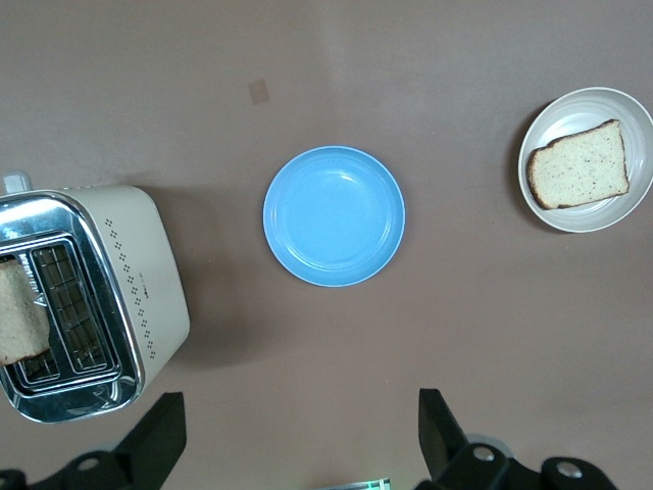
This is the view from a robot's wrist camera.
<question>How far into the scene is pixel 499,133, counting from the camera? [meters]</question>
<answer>0.561 meters</answer>
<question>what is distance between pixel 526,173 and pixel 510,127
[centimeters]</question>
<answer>6.9 centimeters</answer>
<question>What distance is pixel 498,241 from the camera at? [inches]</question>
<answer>23.3 inches</answer>
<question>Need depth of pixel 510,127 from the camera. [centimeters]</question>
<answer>55.9 centimeters</answer>
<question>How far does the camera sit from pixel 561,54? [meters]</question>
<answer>0.542 meters</answer>
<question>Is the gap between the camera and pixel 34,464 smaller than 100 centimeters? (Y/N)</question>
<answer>Y</answer>
